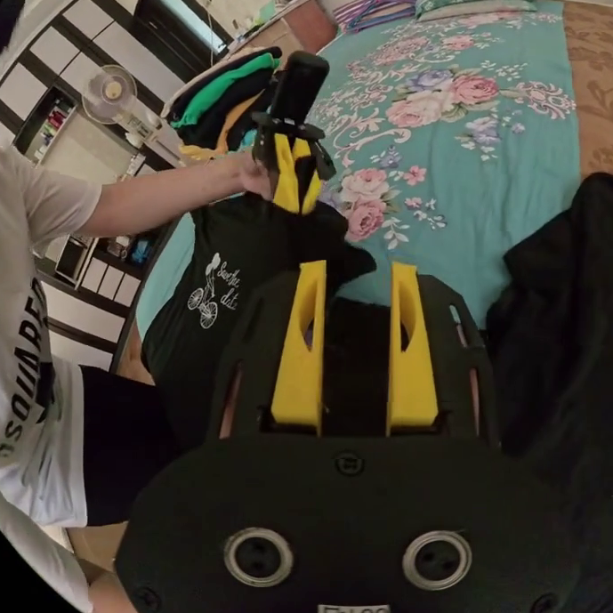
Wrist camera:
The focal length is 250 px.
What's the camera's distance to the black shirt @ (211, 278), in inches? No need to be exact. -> 29 in
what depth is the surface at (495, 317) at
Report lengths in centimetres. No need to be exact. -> 26 cm
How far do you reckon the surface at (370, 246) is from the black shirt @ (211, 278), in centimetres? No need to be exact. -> 52 cm
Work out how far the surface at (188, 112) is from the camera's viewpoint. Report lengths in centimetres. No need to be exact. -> 63 cm
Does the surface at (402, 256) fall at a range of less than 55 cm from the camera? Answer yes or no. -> Yes
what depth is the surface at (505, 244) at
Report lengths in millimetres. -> 288 mm
